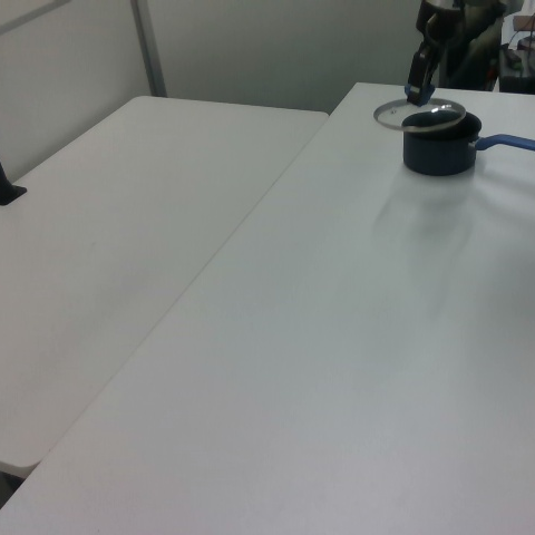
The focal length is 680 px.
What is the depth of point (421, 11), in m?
1.138
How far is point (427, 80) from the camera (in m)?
1.268
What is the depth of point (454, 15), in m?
1.123
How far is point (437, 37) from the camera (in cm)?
114.4
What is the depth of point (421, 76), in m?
1.166
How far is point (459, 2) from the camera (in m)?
1.093
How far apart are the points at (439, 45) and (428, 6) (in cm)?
8.1
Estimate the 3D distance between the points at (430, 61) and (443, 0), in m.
0.116
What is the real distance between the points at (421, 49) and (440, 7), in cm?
7.5
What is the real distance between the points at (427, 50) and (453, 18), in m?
0.065
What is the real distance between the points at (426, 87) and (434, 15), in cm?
17.1
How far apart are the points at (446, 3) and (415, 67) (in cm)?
11.2
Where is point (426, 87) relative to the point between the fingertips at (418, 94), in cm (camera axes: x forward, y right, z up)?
1.9, 1.8, 1.7
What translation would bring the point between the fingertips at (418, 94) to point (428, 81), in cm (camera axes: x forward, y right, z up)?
1.1, 2.0, 2.6
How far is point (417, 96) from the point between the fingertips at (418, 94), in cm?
4.2
